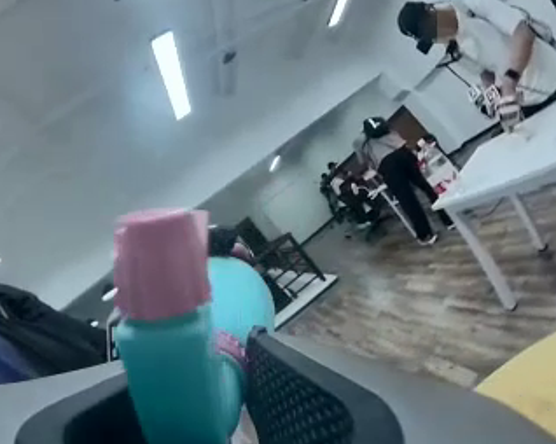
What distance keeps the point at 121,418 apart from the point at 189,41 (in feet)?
12.31

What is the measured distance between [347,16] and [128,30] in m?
3.97

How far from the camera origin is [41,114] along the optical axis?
2.09 m

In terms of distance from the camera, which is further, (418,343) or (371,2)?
(371,2)

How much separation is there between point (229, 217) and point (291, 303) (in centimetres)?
199.8

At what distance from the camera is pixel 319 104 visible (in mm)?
4805

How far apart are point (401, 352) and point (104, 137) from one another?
417.1 cm

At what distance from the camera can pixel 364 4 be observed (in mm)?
4017

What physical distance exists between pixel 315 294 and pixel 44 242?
15.167 feet

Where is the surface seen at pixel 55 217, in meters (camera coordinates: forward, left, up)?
(3.261, 3.492, 0.017)

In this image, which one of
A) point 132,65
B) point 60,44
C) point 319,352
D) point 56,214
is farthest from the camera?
point 56,214

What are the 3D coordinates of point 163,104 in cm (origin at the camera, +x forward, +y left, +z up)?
(339.7, 162.0, 174.4)

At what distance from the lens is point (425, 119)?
516.4 centimetres

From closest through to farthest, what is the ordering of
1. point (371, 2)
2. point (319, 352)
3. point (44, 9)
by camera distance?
point (319, 352)
point (44, 9)
point (371, 2)

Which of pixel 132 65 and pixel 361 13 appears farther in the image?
pixel 361 13

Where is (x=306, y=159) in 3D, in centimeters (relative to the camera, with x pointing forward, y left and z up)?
(544.2, -61.3, 125.9)

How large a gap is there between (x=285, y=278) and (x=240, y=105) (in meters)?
3.27

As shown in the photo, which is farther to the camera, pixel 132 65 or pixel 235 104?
pixel 235 104

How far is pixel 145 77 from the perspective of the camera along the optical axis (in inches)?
110.99

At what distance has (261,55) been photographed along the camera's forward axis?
3900mm

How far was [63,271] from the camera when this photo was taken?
12.333 ft

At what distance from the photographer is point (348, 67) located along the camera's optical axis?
496.9 centimetres

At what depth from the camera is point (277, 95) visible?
4.64 m
